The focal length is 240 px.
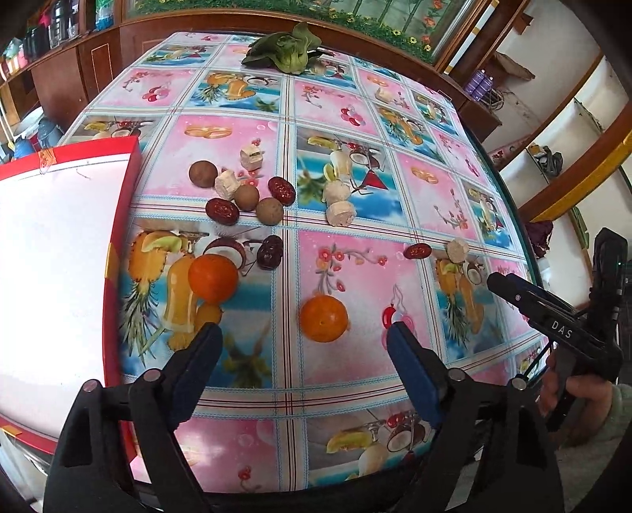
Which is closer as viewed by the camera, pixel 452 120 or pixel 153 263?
pixel 153 263

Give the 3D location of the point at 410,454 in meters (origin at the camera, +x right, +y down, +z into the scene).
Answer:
(0.091, 0.166, 0.141)

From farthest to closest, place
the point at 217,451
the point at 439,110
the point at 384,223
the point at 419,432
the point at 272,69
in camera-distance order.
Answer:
the point at 439,110
the point at 272,69
the point at 384,223
the point at 419,432
the point at 217,451

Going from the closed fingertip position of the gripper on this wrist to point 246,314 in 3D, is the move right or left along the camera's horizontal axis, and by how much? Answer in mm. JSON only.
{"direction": "left", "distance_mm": 40}

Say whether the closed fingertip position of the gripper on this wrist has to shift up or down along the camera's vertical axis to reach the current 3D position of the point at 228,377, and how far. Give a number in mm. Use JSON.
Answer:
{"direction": "down", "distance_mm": 45}

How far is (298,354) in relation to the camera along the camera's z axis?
0.163 meters

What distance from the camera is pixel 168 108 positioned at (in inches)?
8.97

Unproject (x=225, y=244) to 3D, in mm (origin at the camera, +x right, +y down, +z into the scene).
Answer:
(-61, -11, 182)

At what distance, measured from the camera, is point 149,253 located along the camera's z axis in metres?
0.161

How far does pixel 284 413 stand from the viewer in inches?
5.57

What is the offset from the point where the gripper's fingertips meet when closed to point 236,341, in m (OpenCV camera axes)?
(-0.046, 0.022, 0.025)

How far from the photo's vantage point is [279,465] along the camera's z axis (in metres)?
0.122

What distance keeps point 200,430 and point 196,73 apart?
449 millimetres

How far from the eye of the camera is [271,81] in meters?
0.305

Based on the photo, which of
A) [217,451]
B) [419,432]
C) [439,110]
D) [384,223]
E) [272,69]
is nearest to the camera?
[217,451]

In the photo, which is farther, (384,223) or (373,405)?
(384,223)

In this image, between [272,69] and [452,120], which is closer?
[272,69]

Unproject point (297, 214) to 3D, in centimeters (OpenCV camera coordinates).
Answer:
(-0.6, -3.9, 21.2)

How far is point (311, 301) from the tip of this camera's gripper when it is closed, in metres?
0.035

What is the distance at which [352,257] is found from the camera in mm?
210

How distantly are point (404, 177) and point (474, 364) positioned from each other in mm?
242

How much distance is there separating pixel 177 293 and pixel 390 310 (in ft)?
0.564

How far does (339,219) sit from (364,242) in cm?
3.4

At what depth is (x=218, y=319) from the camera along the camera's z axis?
158 mm

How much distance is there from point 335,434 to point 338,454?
18 millimetres

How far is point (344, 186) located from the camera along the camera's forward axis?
0.220 metres
